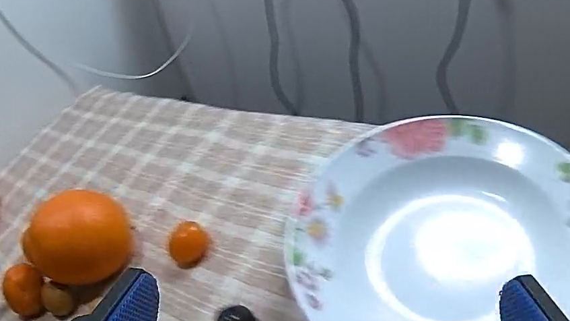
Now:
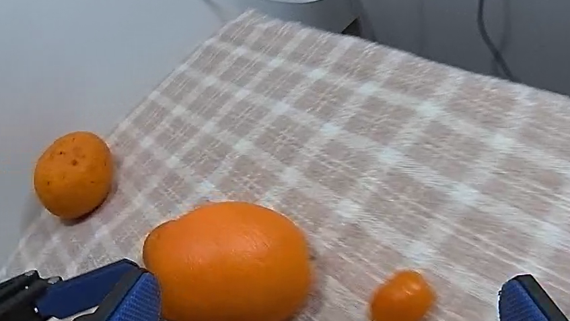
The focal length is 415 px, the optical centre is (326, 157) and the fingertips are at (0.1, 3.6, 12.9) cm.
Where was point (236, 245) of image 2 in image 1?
[82, 212]
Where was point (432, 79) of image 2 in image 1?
[217, 117]
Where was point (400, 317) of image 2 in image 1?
[186, 251]
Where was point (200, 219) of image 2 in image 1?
[59, 199]
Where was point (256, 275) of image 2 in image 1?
[94, 227]
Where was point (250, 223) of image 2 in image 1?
[92, 200]
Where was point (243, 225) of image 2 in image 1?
[87, 201]
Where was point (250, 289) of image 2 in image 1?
[91, 236]
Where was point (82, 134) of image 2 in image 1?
out of view
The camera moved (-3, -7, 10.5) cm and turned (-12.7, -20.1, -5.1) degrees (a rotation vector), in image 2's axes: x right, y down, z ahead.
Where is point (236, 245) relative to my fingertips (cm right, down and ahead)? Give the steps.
Match in image 1: (82, 212)
Lens distortion: significant, but it mostly cancels in the depth
Without the rotation = (82, 212) rotated by (12.7, 20.1, 5.1) degrees = (251, 105)
Disparity in y = 105 - 245 = -140 px
Pixels from centre = 105 - 157 = -52 px
Depth = (focal length · move down - pixels from centre · move ahead) / disparity = (415 · (-7) - (-52) · 10.5) / (-140) = (-2905 - (-546)) / (-140) = -2359 / (-140) = 16.9 cm
Right of the camera ≈ -3.8 cm
Down from the camera ≈ 3.7 cm
From the fingertips = (right, down, depth) - fingertips = (-3.8, 3.7, 16.9) - (0.1, 3.6, 12.9) = (-3.9, 0.1, 4.0) cm
If I closed now, would that point be between the fingertips? no
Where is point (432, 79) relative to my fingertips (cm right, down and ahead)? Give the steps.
Match in image 1: (217, 117)
Lens distortion: too large to triangulate
Depth ≈ 25.3 cm
Right of the camera ≈ 6.7 cm
Down from the camera ≈ -4.9 cm
From the fingertips = (right, down, depth) - fingertips = (6.7, -4.9, 25.3) - (0.1, 3.6, 12.9) = (6.6, -8.5, 12.4) cm
If I closed now, would that point be between the fingertips? no
